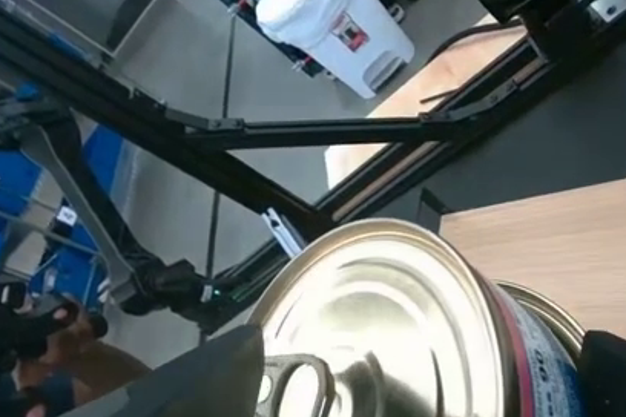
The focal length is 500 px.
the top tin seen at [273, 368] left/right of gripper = Left
